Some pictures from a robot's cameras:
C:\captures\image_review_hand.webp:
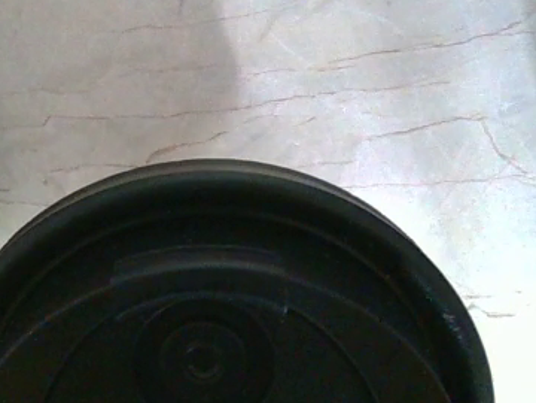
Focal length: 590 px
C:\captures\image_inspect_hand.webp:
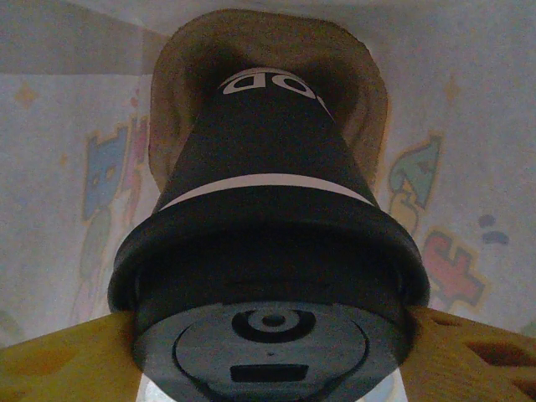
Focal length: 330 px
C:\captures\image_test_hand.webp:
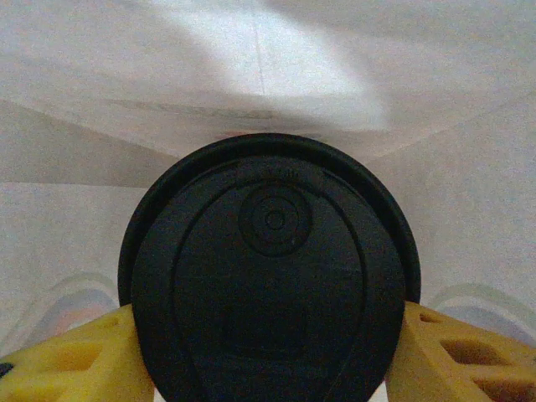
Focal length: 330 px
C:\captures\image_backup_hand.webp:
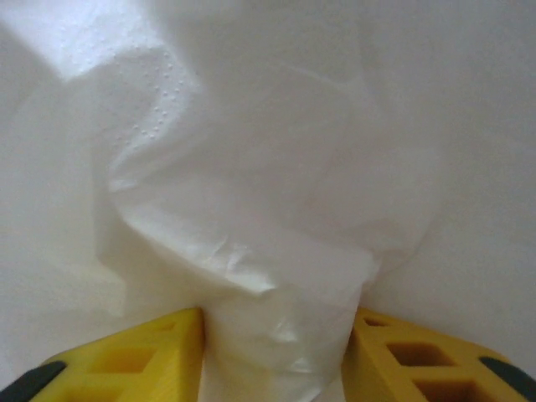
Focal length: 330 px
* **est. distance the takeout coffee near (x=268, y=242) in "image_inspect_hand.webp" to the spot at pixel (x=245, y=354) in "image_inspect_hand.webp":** 3.3 cm.
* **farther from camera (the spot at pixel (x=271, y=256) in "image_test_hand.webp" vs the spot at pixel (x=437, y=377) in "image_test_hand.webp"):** The spot at pixel (x=271, y=256) in "image_test_hand.webp".
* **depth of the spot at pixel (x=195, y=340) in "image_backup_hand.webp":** 8.0 cm.
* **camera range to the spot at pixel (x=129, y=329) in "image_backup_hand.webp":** 7.6 cm.
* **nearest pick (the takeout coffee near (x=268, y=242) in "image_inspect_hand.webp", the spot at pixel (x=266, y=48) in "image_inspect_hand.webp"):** The takeout coffee near (x=268, y=242) in "image_inspect_hand.webp".
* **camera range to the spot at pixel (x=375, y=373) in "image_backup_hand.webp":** 6.2 cm.
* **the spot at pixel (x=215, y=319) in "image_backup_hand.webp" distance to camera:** 8.3 cm.
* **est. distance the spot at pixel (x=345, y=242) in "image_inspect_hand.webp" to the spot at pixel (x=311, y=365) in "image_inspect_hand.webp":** 3.6 cm.
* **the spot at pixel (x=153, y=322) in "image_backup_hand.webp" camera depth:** 8.0 cm.
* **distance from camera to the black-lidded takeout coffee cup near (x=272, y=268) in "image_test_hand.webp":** 8.2 cm.
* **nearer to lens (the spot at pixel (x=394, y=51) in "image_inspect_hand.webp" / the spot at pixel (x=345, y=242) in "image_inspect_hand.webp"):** The spot at pixel (x=345, y=242) in "image_inspect_hand.webp".
